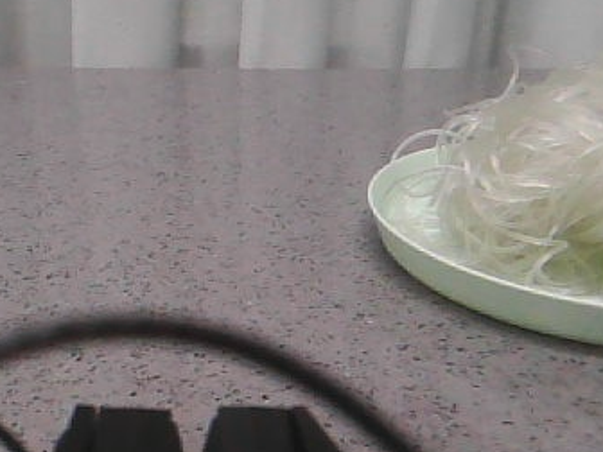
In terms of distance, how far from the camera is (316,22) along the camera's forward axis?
0.707m

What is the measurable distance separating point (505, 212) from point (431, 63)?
408 mm

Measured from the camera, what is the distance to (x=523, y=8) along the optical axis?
2.432 feet

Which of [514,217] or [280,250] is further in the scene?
[280,250]

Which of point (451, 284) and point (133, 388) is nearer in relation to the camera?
point (133, 388)

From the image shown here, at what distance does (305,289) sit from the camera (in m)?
0.344

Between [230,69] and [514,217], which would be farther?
[230,69]

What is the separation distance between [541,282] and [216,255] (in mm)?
127

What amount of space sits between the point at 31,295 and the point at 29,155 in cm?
17.5

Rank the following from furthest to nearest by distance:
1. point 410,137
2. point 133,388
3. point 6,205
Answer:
point 410,137 → point 6,205 → point 133,388

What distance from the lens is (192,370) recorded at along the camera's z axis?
0.932 ft

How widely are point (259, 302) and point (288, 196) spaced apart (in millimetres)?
114

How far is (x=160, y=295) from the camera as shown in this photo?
0.332 m

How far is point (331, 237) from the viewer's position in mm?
392

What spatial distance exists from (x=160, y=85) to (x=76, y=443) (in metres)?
0.558

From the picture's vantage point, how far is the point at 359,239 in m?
0.392

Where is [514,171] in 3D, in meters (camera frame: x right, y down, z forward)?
(0.076, -0.019, 0.331)

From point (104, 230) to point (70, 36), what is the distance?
0.350 m

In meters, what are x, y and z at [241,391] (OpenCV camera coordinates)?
(-0.019, 0.052, 0.274)

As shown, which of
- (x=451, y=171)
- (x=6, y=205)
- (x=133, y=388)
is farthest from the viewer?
(x=6, y=205)

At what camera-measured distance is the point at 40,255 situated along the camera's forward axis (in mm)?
358

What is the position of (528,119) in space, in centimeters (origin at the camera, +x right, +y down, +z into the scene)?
(8.3, -3.9, 34.3)

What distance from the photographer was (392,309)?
333 mm
